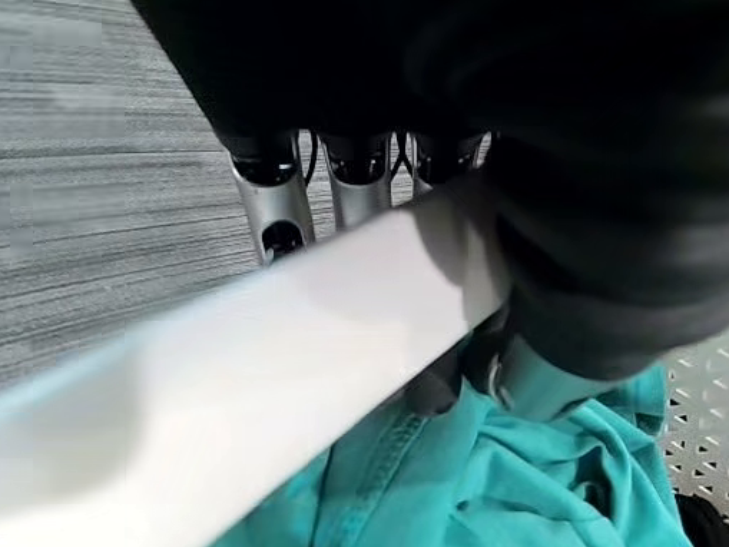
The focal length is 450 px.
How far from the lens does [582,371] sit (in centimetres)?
8.4

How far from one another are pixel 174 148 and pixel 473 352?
2.156ft

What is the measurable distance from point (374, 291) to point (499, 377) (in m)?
0.045

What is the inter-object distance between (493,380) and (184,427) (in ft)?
0.237

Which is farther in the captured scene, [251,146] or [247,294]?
[251,146]

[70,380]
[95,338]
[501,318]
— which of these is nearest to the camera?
[70,380]

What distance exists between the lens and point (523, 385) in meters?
0.099

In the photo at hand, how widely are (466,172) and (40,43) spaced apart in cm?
71.8

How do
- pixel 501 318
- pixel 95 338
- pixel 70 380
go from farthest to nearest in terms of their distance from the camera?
pixel 95 338 > pixel 501 318 > pixel 70 380

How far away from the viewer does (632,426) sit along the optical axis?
7.38 inches

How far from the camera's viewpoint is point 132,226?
0.619 meters

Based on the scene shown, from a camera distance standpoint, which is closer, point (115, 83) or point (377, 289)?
point (377, 289)

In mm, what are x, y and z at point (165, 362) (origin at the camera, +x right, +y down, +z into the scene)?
(-29, 13, 67)

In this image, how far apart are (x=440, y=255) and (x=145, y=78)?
71.5cm

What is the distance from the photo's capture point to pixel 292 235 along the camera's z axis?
0.128 m

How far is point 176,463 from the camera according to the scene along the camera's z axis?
66 mm

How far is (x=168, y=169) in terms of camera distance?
661mm

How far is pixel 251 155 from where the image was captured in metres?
0.108

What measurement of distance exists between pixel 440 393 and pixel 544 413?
2.7 centimetres

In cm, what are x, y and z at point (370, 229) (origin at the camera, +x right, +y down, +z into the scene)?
(0.1, -0.8, 8.3)

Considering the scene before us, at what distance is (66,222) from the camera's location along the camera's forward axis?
0.583 m

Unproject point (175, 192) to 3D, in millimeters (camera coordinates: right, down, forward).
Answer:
(-254, -107, 659)
